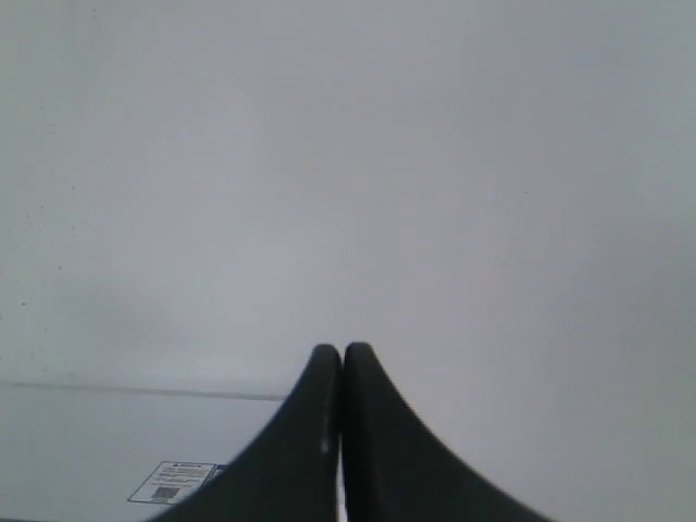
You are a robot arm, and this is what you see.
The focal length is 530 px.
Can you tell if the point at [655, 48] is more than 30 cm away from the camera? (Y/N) Y.
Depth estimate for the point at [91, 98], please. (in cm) 61.7 cm.
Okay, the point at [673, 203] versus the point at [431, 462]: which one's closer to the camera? The point at [431, 462].
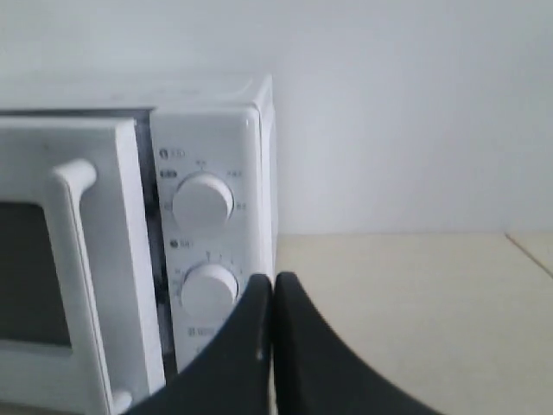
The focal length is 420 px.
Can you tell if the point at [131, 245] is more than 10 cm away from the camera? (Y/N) Y.
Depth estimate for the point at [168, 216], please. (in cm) 34.2 cm.
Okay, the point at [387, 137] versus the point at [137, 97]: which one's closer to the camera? The point at [137, 97].
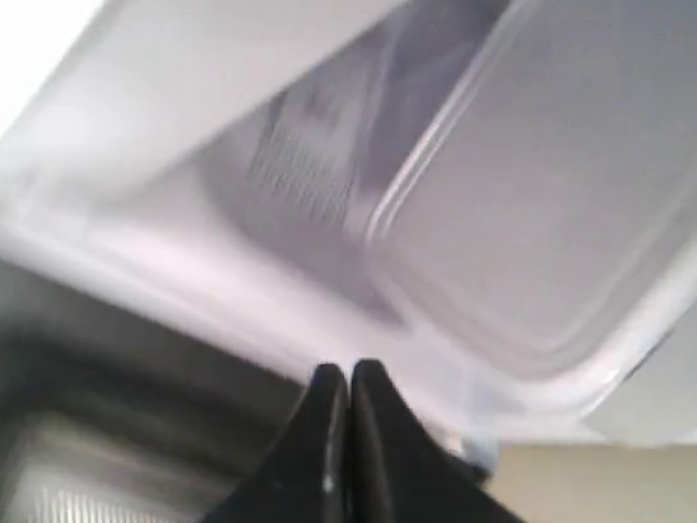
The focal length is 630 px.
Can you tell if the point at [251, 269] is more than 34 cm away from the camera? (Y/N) N.
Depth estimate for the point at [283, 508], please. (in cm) 7.1 cm.
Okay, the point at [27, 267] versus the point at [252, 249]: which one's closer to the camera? The point at [27, 267].
